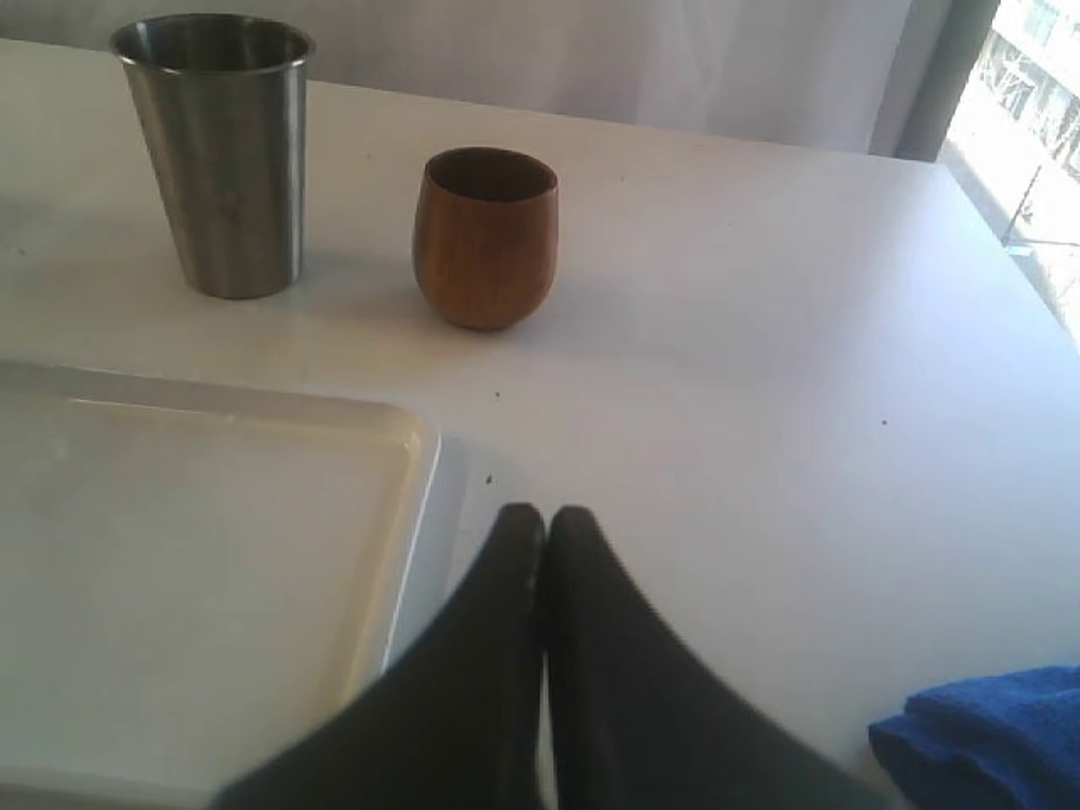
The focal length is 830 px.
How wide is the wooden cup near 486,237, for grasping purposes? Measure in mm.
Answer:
Roughly 73 mm.
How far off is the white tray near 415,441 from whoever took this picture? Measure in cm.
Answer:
That's 36.1 cm.
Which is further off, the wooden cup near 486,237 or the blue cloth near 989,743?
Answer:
The wooden cup is deeper.
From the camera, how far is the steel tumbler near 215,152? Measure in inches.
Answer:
The depth is 15.0 in.
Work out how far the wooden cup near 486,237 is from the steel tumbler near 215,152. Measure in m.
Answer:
Best guess: 0.129 m.
